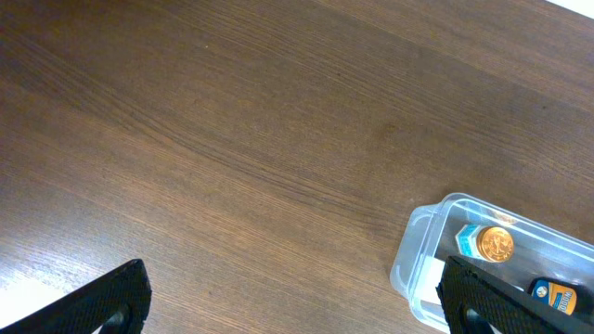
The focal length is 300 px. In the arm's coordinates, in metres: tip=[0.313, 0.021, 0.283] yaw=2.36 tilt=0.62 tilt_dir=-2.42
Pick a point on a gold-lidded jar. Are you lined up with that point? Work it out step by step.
Gold-lidded jar: at (494, 239)
Where the gripper would land, going straight down: (286, 231)
Gap right in the image ≈ 0.235 m
Gap up in the image ≈ -0.006 m
Image right, in the arm's axes = (cos(yaw), sin(yaw)) = (cos(2.36), sin(2.36)) = (-0.710, 0.704)
Image up, in the arm's axes = (-sin(yaw), cos(yaw)) = (-0.704, -0.710)
Move = gap right * image right + gap up * image up = 0.235 * (-0.710, 0.704) + (-0.006) * (-0.704, -0.710) = (-0.163, 0.170) m
Goal = tip + move = (0.313, 0.021) + (-0.163, 0.170) = (0.150, 0.191) m
Distance to move = sqrt((-0.163)^2 + 0.170^2) = 0.236 m
Lined up (within 0.02 m)? 0.236 >= 0.02, so no
